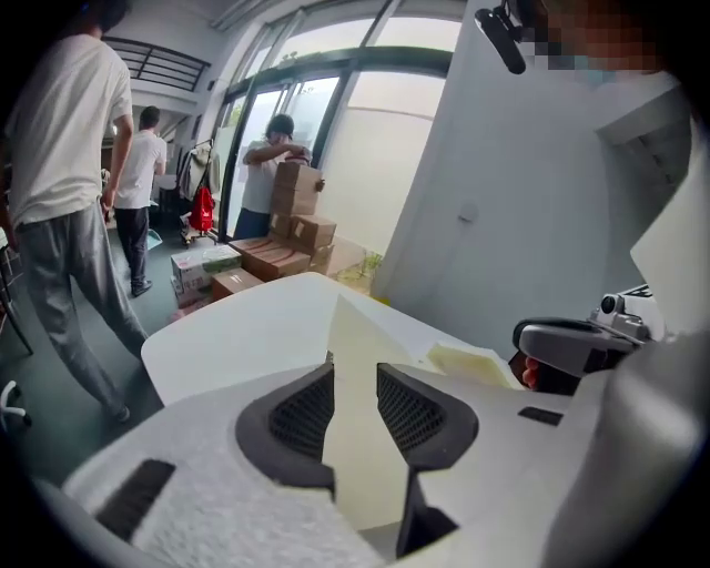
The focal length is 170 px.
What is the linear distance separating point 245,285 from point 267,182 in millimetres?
846

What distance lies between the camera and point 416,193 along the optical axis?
2.921ft

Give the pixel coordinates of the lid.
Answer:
(352,365)

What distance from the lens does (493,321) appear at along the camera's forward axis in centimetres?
90.1

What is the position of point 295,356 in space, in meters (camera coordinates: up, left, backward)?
(-0.142, 0.116, -0.298)

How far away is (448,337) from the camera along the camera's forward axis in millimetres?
523

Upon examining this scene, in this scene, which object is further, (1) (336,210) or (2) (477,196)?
(1) (336,210)

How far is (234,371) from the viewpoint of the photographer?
0.224m

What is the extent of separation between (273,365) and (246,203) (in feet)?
4.288

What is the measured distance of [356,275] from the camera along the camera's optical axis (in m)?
1.585

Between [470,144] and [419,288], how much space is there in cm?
94.9

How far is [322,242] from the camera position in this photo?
3.897 feet

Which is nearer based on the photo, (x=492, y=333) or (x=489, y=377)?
(x=489, y=377)

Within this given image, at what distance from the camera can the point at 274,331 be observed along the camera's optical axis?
0.335m

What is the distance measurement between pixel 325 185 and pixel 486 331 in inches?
70.27

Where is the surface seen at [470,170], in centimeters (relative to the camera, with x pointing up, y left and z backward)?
(64.8, -65.8, -74.0)

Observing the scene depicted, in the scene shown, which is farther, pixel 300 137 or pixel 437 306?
pixel 300 137

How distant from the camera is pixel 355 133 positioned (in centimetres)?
120.2
